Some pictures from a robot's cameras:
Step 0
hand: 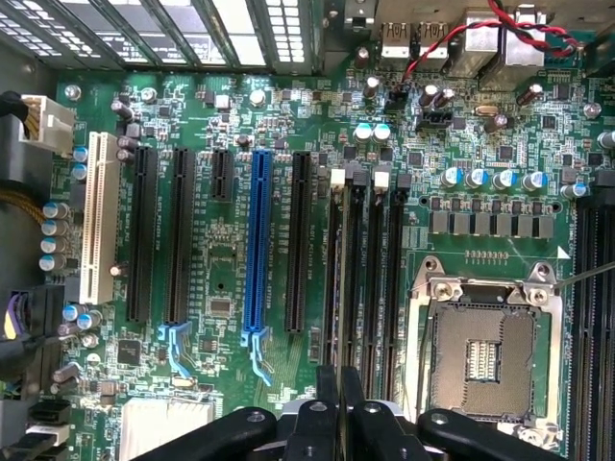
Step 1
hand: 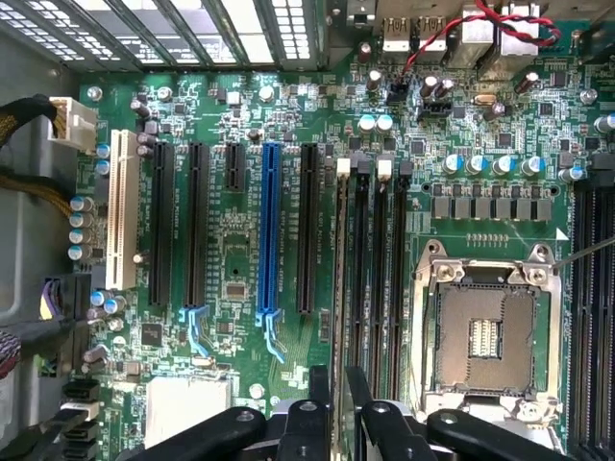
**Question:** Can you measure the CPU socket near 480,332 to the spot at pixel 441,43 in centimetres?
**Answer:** Straight line: 15.1 cm.

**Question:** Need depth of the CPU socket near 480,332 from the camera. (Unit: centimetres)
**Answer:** Maybe 20.1 cm.

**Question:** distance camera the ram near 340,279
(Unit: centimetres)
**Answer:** About 20.4 cm.

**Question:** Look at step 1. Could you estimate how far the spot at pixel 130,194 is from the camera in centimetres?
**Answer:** It's roughly 20.6 cm from the lens.

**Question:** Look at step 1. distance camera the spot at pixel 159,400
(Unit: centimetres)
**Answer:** Its depth is about 20.5 cm.

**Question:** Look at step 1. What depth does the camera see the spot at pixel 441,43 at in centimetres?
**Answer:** Close to 18.8 cm.

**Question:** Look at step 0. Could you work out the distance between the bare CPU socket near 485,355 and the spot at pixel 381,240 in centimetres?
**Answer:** roughly 7.8 cm

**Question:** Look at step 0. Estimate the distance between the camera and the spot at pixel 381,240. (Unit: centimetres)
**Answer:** About 19.3 cm from the camera.

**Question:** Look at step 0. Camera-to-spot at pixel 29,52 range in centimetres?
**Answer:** The camera is 18.7 cm from the spot at pixel 29,52.

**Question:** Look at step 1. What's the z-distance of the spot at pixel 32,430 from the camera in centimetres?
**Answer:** It's roughly 20.6 cm from the lens.

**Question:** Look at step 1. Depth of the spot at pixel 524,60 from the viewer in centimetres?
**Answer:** Somewhere near 17.8 cm.

